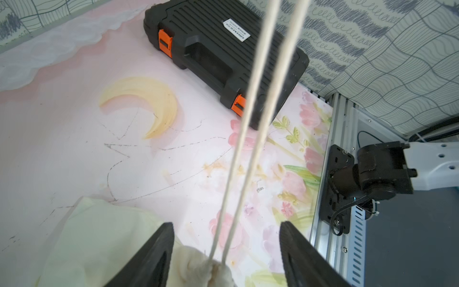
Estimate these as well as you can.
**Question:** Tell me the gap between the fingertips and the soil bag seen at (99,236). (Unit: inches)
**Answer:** approx. 10.4 in

